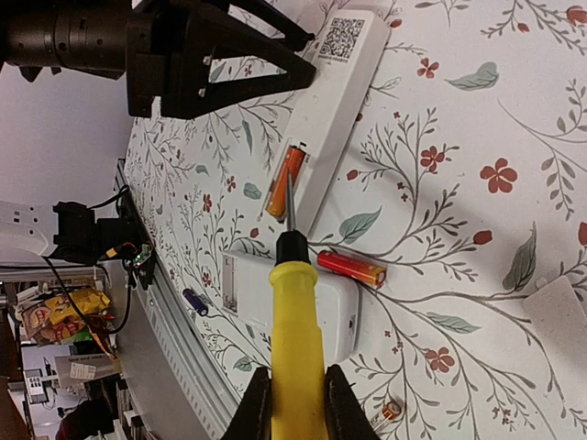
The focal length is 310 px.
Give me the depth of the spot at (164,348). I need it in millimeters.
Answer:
401 millimeters.
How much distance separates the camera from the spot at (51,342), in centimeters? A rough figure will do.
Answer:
62 centimeters.
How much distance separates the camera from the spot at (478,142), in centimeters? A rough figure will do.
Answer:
13 centimeters.
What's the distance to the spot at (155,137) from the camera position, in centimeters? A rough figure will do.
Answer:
42 centimeters.
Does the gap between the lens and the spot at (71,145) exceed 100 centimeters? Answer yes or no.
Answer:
No.
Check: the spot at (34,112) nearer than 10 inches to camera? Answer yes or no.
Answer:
No.
